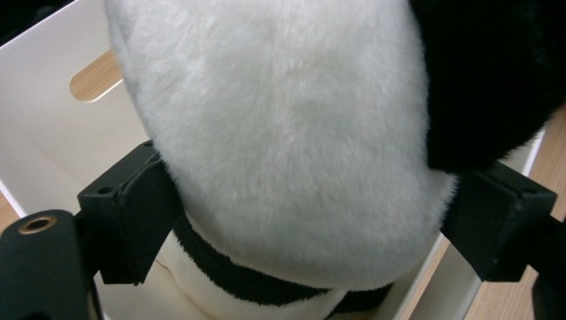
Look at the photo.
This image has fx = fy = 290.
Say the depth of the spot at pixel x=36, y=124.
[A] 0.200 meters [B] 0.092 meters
A
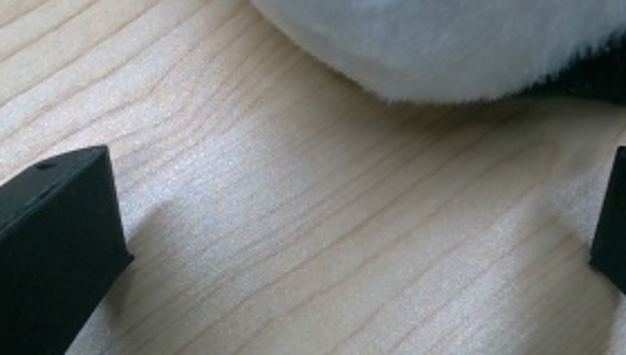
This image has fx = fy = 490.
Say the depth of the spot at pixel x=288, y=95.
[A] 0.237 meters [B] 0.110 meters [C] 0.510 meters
B
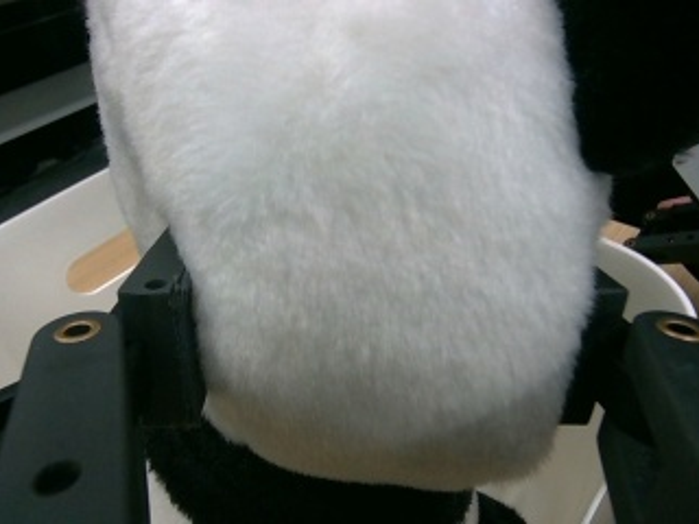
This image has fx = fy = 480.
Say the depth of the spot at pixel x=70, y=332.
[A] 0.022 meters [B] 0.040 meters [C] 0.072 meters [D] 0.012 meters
C
